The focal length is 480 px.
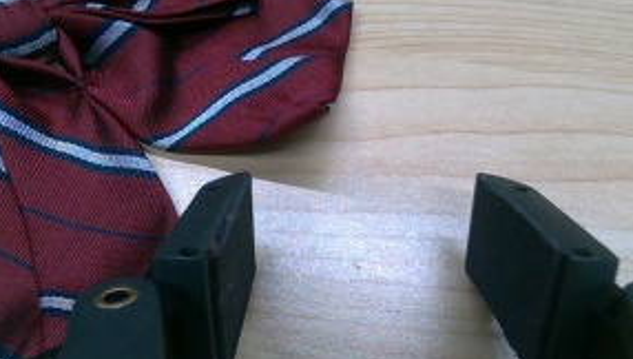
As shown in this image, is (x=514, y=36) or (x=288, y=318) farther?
(x=514, y=36)

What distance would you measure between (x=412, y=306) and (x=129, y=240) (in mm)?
65

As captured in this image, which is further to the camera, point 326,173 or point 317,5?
point 317,5

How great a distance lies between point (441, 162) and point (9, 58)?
11.2 cm

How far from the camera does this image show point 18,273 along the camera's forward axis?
10.4 centimetres

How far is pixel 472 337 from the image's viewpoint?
0.102 metres

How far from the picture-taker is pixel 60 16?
0.127 metres

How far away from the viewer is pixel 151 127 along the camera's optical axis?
12.5 centimetres

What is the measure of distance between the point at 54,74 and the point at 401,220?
0.095 m

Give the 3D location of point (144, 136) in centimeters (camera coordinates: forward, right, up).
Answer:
(12.4, -4.4, 1.1)

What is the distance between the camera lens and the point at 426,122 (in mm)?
132

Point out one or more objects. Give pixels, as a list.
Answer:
- bow tie [40,138]

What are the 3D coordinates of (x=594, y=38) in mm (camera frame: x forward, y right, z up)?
(148, 86, 43)

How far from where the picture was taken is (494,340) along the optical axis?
10.2 cm

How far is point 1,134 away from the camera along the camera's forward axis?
11.4 centimetres

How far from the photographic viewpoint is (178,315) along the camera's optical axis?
0.223ft

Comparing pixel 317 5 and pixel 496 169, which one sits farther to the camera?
pixel 317 5
